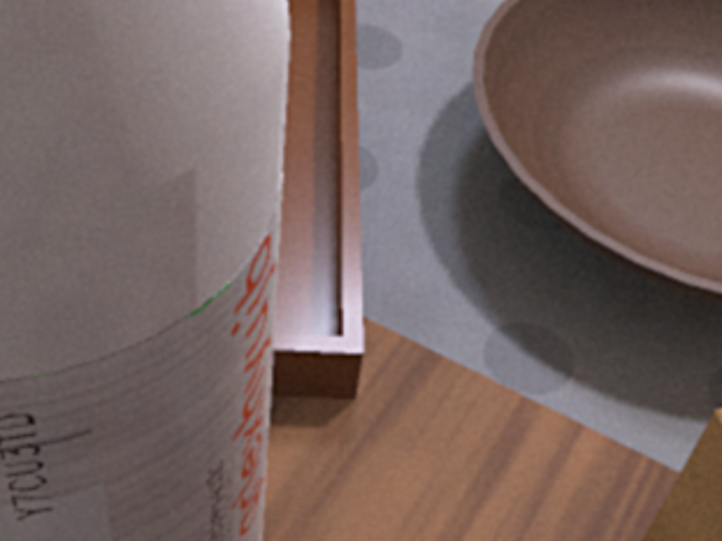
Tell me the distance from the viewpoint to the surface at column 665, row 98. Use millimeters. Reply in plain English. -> Seen from the camera, the surface at column 665, row 98 lies at a depth of 359 millimeters.
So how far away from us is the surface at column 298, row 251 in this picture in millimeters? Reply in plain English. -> The picture puts the surface at column 298, row 251 at a depth of 298 millimeters.
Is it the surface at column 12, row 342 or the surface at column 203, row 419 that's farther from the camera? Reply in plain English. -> Between the surface at column 12, row 342 and the surface at column 203, row 419, the one lying at greater depth is the surface at column 203, row 419.
